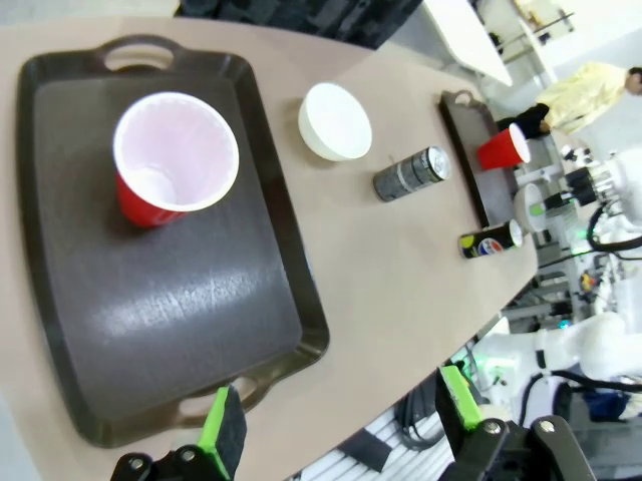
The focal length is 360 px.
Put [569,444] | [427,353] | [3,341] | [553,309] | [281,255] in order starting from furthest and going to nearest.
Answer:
1. [553,309]
2. [427,353]
3. [281,255]
4. [3,341]
5. [569,444]

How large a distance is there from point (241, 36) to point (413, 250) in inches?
17.43

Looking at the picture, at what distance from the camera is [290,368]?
1.330 ft

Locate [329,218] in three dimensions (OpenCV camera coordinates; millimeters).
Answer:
(23, -41, 510)

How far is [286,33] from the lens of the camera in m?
0.526

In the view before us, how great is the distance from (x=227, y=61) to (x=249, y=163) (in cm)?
13.9

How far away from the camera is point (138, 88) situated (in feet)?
1.160

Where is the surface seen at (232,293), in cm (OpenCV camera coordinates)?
(-9.0, 5.0, 39.6)

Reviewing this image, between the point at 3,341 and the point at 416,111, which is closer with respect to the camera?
the point at 3,341

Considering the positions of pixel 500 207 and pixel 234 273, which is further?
pixel 500 207

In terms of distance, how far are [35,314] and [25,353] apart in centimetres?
3.7

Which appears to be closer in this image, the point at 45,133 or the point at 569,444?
the point at 569,444

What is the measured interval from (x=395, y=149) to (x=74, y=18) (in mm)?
550

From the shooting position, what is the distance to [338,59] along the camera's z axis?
59.8cm

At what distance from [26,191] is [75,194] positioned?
5.1cm

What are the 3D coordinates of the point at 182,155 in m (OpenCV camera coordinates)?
(-0.121, -0.086, 0.315)

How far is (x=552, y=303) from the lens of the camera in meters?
2.234

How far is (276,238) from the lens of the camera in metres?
0.442

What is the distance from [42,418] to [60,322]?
3.64 inches

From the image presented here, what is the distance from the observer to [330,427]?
1.443 ft

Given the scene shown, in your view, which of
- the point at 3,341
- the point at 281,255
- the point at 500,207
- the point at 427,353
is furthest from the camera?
the point at 500,207

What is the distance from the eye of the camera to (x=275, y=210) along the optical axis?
0.435 metres

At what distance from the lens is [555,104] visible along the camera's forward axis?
1.636 meters
